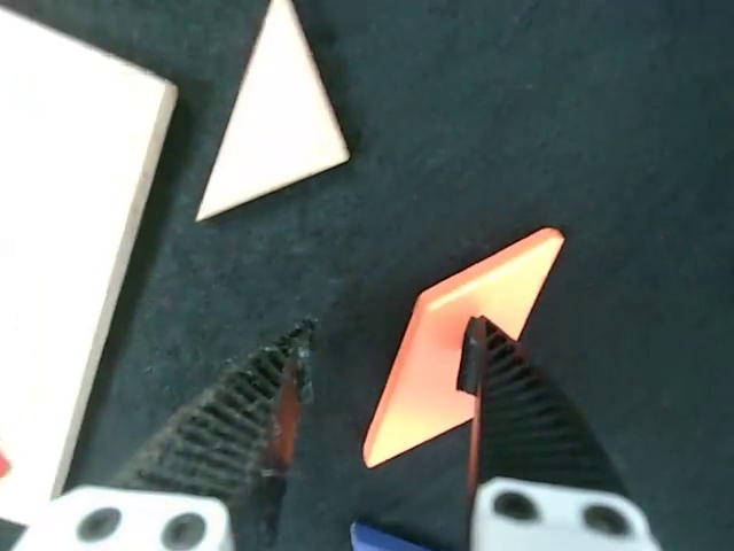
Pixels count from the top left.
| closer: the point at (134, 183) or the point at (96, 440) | The point at (134, 183) |
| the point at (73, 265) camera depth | 118mm |
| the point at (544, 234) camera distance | 122mm |
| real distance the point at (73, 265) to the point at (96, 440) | 50mm |
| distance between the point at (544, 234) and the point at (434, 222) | 26mm |
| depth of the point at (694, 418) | 143mm |
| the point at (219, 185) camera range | 113mm |
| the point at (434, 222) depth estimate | 121mm |
